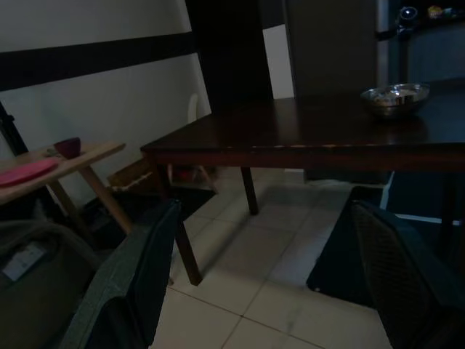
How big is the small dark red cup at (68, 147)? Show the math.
Physical size ≈ 7.1 cm
Edge pixels: (66, 139), (72, 158)
Apparent size = √((72 − 66)² + (158 − 139)²) = 20 px
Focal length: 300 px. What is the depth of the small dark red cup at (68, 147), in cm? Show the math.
Distance from the camera = focal length × physical size / apparent size = 300 × 7.1 / 20 = 106.5 cm
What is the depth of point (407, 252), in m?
0.08
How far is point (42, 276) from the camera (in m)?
0.98
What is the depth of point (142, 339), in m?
0.07
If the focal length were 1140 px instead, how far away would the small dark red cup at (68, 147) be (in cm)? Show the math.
Distance from the camera = focal length × physical size / apparent size = 1140 × 7.1 / 20 = 404.7 cm
